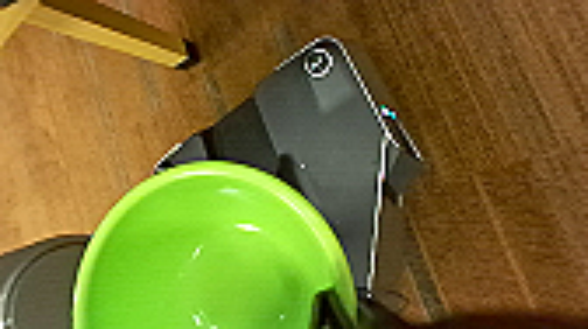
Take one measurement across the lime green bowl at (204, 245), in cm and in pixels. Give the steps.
Physical span ≈ 12.2 cm
Endpoints: (89, 245), (337, 245)
Apparent span = 337 - 89 = 248 px
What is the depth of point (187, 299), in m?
0.167
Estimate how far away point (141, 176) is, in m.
1.331
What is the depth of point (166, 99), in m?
1.225
